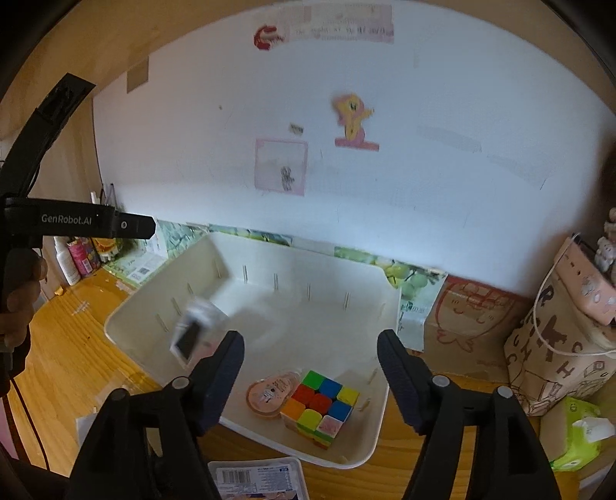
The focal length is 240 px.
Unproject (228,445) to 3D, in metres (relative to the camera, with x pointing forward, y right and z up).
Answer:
(0.186, -0.086, -0.180)

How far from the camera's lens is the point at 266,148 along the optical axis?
0.26 metres

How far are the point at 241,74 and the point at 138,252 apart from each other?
0.47 meters

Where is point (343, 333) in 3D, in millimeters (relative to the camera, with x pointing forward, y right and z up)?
(316, 44, -84)

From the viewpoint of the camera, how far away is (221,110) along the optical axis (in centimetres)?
24.3

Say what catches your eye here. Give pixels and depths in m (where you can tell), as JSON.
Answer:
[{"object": "labelled packet", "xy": [258, 478]}, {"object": "white bin", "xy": [246, 423], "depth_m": 0.208}]

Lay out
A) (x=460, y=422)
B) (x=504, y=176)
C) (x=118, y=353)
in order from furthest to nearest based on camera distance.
(x=118, y=353) → (x=504, y=176) → (x=460, y=422)

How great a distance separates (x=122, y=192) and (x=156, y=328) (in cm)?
36.2

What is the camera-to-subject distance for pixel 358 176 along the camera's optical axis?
9.70 inches

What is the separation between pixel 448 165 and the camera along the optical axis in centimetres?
20.3

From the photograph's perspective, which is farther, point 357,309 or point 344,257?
point 357,309

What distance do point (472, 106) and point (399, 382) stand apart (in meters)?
0.26

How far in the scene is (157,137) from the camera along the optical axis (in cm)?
29.2

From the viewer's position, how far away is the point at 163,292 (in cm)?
28.8

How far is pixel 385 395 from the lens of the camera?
0.527 feet

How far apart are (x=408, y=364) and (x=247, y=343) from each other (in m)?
0.25

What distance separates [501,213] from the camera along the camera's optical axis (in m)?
0.20

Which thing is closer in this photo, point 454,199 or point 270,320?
point 454,199
